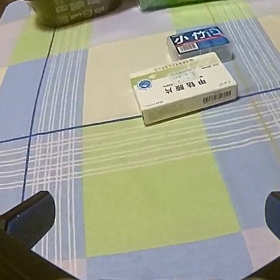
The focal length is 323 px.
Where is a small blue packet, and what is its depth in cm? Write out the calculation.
Location: (199, 43)
Edge pixels: (168, 44), (230, 44)
Span in the image = 230 - 168 = 62 px
Physical span ~ 8.6 cm
Depth = focal length * physical span / span in the image = 323 * 8.6 / 62 = 44.8 cm
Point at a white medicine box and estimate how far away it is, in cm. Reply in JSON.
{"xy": [183, 86], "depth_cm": 38.4}
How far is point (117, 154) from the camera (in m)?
0.36
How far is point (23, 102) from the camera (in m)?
0.43
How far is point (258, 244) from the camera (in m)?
0.27
